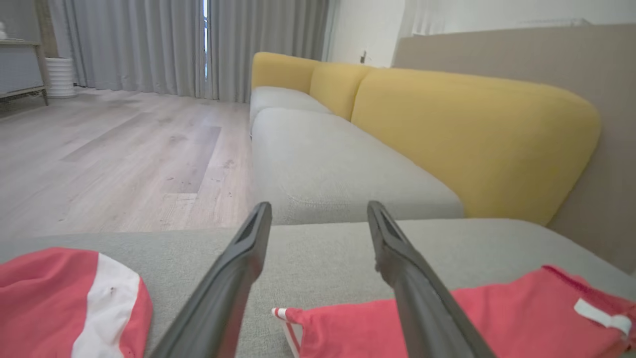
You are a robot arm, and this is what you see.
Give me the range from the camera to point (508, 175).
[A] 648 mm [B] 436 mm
A

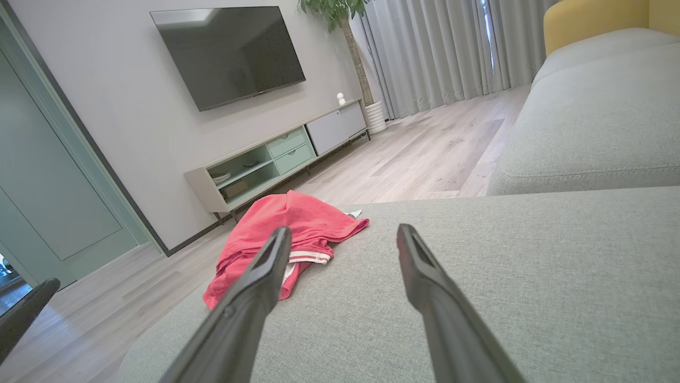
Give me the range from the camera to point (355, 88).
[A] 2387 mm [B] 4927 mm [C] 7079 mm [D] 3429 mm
D

